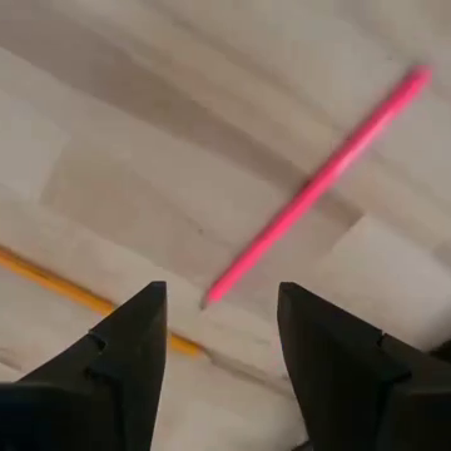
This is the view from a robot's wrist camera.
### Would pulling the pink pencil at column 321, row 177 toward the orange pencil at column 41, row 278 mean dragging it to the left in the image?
yes

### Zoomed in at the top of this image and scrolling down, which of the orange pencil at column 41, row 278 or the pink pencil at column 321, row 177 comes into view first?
the pink pencil

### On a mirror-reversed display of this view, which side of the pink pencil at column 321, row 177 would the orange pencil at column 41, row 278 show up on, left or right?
right

